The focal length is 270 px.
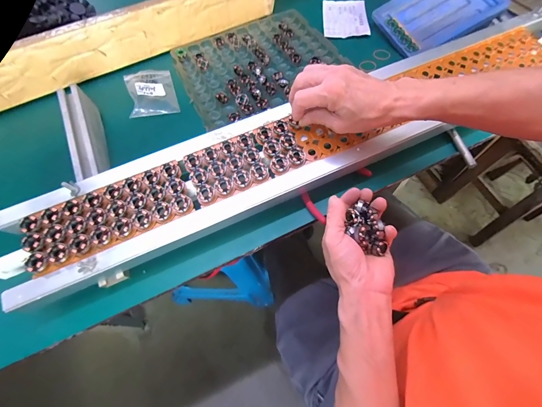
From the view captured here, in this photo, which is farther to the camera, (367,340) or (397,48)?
(397,48)

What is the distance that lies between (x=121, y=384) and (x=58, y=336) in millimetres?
639

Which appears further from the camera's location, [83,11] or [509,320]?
[83,11]

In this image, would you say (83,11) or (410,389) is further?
(83,11)

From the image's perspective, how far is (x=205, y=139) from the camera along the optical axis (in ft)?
1.269

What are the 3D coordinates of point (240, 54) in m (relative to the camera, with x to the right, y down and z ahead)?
(-0.065, -0.316, 0.563)

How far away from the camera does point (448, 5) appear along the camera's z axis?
528 millimetres

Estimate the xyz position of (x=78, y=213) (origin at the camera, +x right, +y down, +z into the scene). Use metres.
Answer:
(-0.242, 0.012, 0.345)

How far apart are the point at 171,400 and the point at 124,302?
71.1 centimetres

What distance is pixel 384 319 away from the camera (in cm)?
29.3

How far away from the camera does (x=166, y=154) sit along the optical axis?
383 millimetres

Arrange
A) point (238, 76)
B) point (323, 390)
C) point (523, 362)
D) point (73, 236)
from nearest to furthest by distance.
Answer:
point (523, 362), point (73, 236), point (323, 390), point (238, 76)

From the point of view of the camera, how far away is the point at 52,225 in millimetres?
340

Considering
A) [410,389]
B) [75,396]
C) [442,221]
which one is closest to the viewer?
[410,389]

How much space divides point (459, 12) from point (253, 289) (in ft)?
2.909

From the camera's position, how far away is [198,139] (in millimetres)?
387

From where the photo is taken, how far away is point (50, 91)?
532mm

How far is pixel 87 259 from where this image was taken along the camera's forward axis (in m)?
0.328

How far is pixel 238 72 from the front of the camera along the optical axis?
53.6 cm

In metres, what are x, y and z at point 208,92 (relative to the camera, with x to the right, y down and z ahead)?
(-0.123, -0.219, 0.526)

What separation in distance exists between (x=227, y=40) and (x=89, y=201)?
1.459ft

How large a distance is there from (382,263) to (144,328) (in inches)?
38.41

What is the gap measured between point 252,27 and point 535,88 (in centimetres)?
53.4
